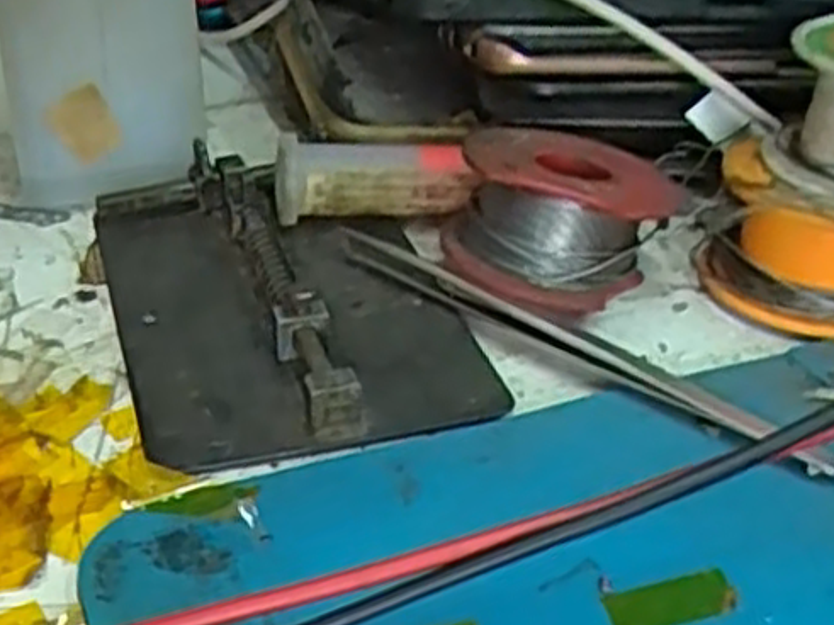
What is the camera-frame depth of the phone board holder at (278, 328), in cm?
26.8
